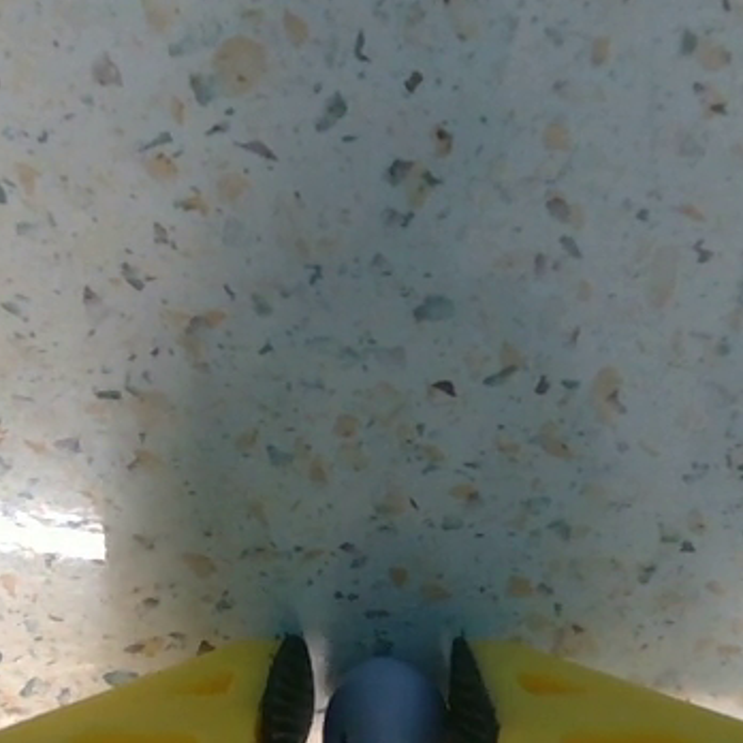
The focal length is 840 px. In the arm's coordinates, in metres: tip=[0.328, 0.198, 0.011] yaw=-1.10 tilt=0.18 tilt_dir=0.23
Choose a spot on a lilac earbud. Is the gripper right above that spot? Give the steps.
Lilac earbud: pixel (387, 733)
Going straight down, the gripper lands at: (374, 682)
Gap right in the image ≈ 0.001 m
Gap up in the image ≈ 0.002 m
Image right, in the arm's axes = (cos(yaw), sin(yaw)) = (cos(-1.10), sin(-1.10)) = (0.454, -0.891)
Image up, in the arm's axes = (-sin(yaw), cos(yaw)) = (0.891, 0.454)
Move = gap right × image right + gap up × image up = 0.001 × (0.454, -0.891) + 0.002 × (0.891, 0.454) = (0.002, 0.000) m
New position = tip + move = (0.328, 0.198) + (0.002, 0.000) = (0.330, 0.198) m
Length of the move = √(0.002² + 0.000²) = 0.002 m
Lined up (within 0.02 m)? 0.002 < 0.02, so yes
